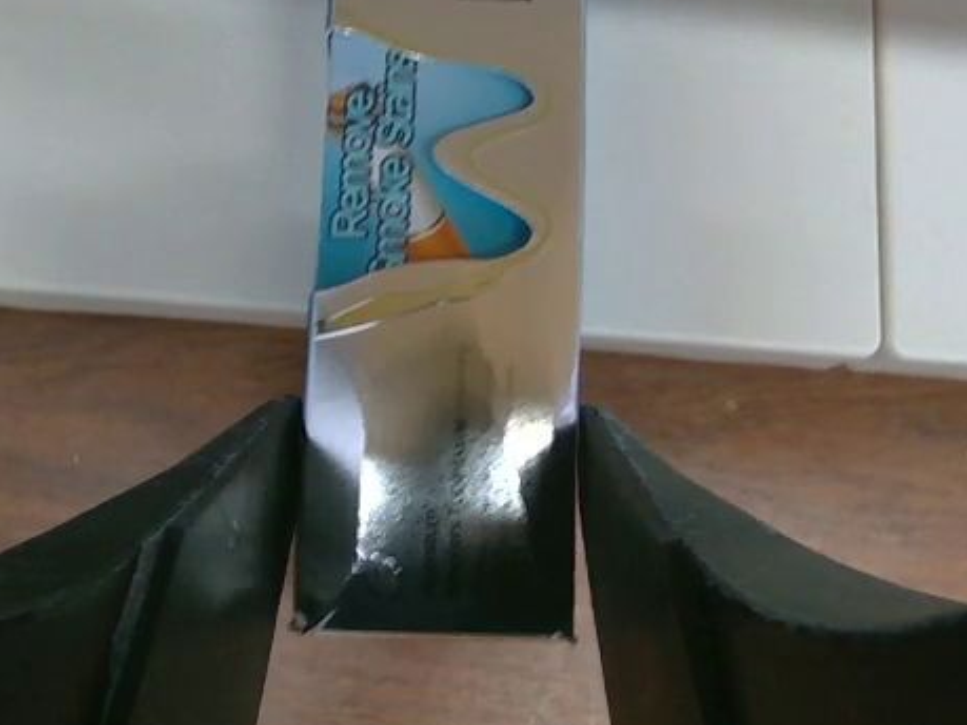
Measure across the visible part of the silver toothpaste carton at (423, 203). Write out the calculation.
Actual size ≈ 4.5 cm
Edges: (323, 202), (580, 207)
Apparent size = √((580 - 323)² + (207 - 202)²) = 257 px
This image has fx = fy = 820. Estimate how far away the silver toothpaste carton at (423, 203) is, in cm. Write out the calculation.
Distance = focal length · actual size / apparent size = 820 · 4.5 / 257 = 14.4 cm
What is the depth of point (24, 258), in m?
0.174
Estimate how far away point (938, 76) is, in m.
0.199
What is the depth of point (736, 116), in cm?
19.3
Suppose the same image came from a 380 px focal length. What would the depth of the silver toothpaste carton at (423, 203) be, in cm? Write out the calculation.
Distance = focal length · actual size / apparent size = 380 · 4.5 / 257 = 6.7 cm
